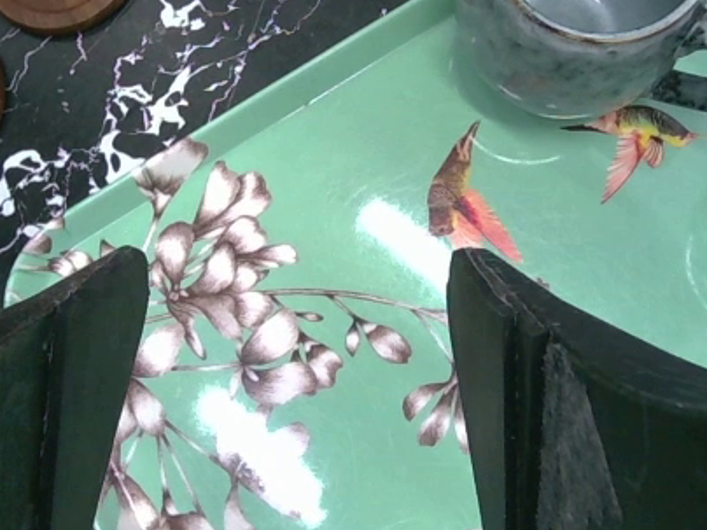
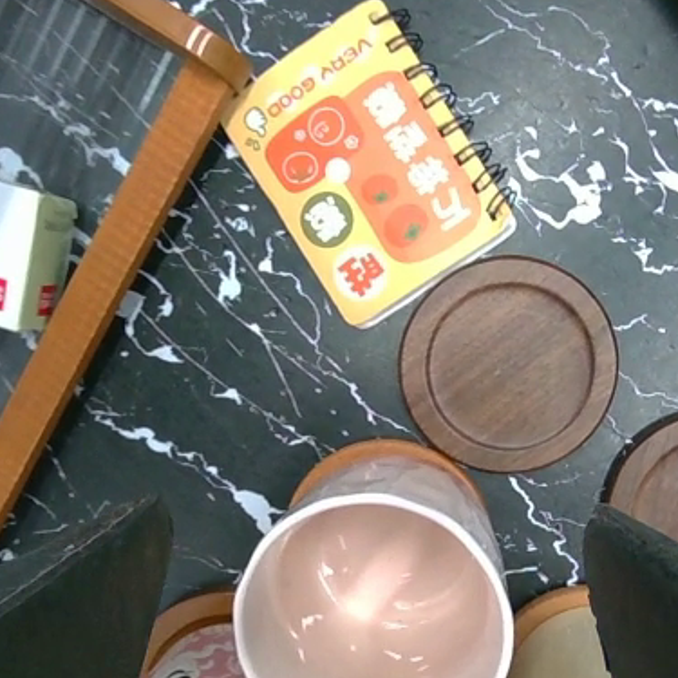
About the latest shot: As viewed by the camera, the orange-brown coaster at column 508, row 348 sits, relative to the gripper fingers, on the right.
